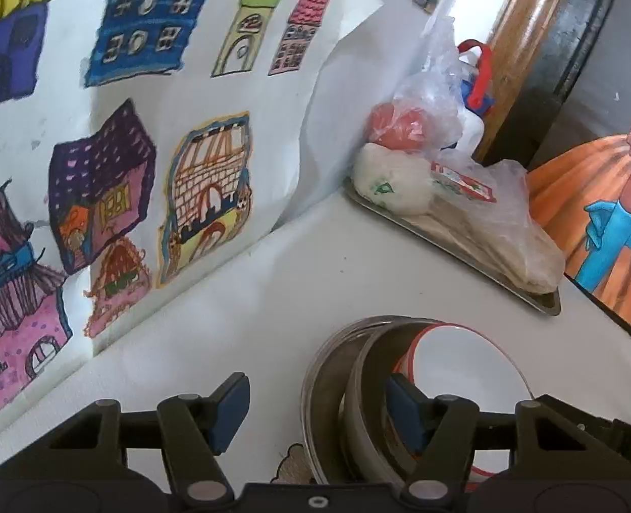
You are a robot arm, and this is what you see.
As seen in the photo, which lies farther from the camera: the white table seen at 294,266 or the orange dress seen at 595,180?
The orange dress is the more distant one.
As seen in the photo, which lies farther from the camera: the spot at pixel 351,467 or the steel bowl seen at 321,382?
The steel bowl seen at 321,382 is the more distant one.
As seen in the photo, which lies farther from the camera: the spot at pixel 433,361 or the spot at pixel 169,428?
The spot at pixel 433,361 is the more distant one.
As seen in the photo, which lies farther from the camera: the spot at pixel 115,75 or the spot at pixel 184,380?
The spot at pixel 184,380 is the more distant one.
